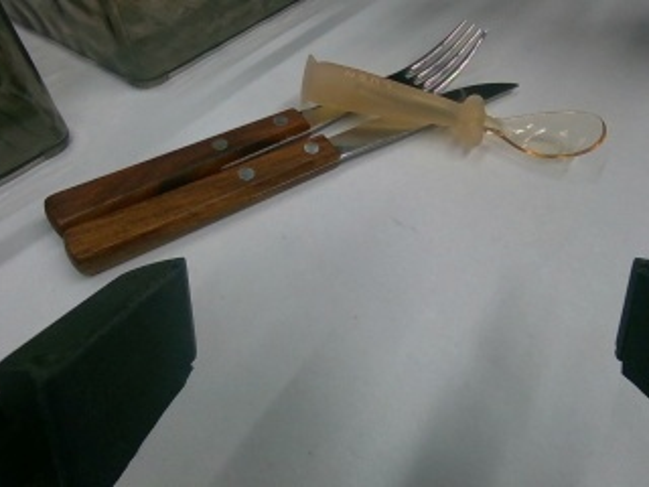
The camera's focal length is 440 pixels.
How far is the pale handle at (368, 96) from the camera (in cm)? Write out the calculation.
Real size ≈ 7.8 cm
Opposite edges: (302, 81), (484, 123)
Size in the image = √((484 − 302)² + (123 − 81)²) = 187 px
Distance = focal length × real size / size in the image = 440 × 7.8 / 187 = 18.4 cm
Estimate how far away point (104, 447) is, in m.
0.061
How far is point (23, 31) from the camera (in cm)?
21.8
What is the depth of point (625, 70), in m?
0.246
